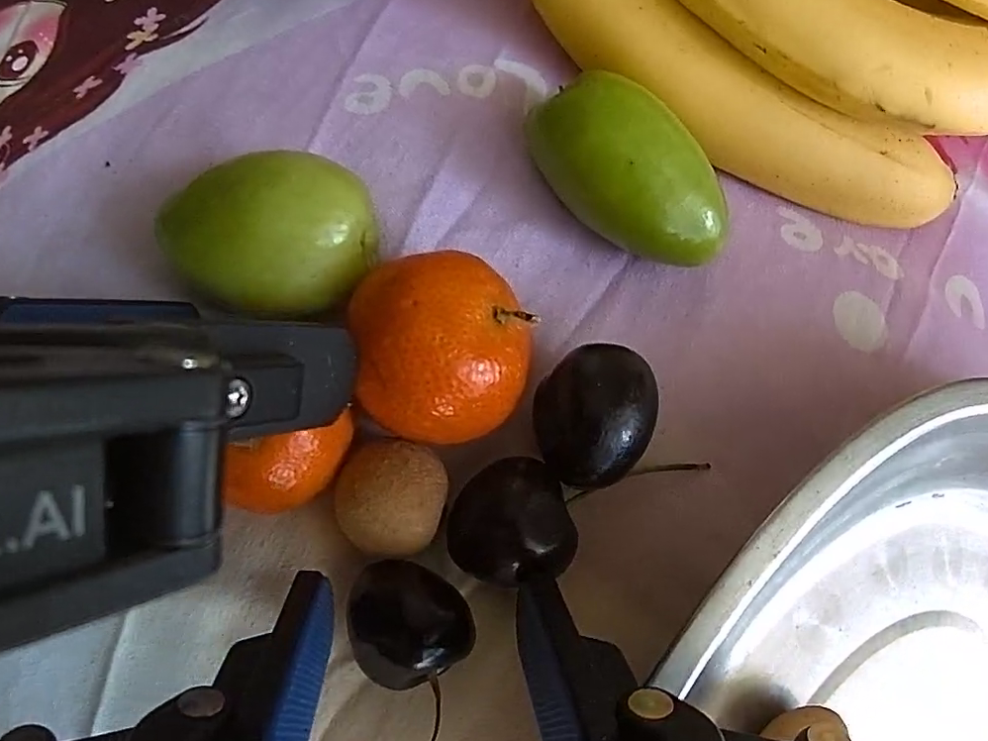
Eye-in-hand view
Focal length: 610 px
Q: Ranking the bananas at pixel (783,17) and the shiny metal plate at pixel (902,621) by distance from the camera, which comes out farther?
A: The shiny metal plate
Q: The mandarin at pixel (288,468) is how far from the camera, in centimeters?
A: 11.9 cm
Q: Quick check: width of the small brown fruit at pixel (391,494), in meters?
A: 0.023 m
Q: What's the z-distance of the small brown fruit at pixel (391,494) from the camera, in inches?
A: 4.9 in
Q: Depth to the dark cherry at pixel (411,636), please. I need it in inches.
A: 4.5 in
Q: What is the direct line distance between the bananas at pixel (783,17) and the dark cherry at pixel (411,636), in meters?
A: 0.165 m
